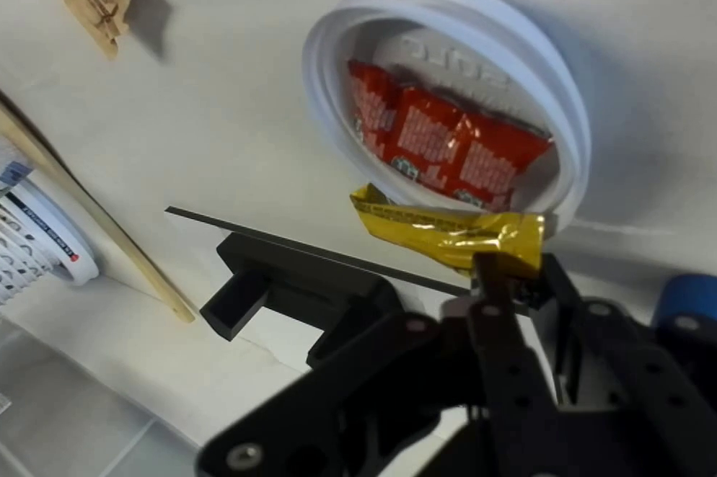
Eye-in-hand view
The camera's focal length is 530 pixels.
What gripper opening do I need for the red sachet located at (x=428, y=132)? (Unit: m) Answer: 0.023
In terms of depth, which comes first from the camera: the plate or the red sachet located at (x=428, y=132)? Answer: plate
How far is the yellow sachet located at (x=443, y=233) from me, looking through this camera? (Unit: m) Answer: 0.168
